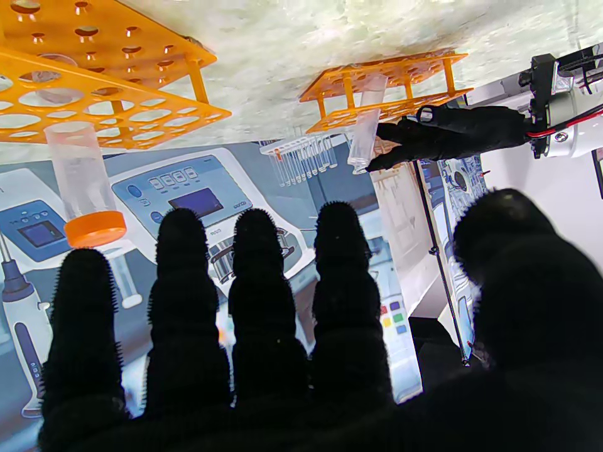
Assuming the orange rack located at (106, 44) stays put, should the orange cap located at (98, 228) be carried down or up in the picture to reach it?
Answer: Up
Does the orange cap located at (98, 228) measure over 0.038 meters across?
Answer: No
Does the orange rack located at (106, 44) need moving right or left to be centred horizontally in the frame?
Answer: Right
